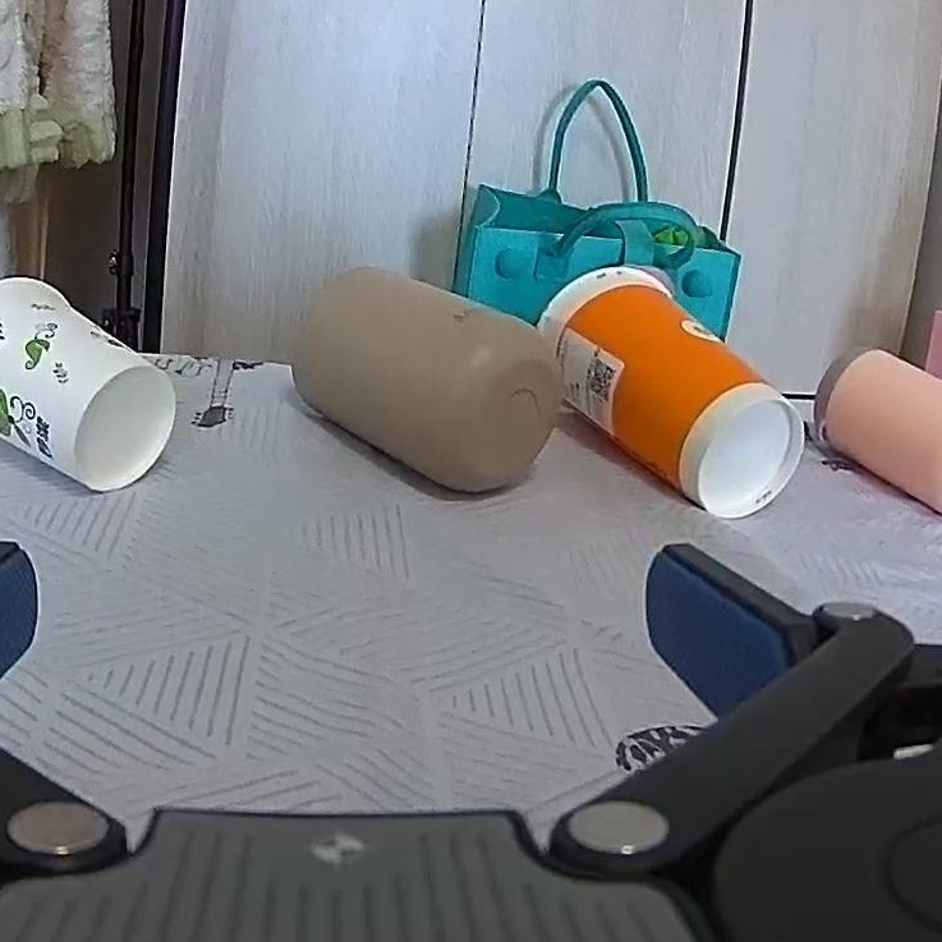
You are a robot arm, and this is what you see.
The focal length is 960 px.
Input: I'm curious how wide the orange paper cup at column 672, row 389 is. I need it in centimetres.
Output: Approx. 6.8 cm
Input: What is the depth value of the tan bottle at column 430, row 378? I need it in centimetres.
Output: Approx. 37.5 cm
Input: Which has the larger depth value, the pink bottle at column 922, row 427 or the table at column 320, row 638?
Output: The pink bottle
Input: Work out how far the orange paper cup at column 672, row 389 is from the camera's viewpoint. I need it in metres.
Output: Approx. 0.399 m
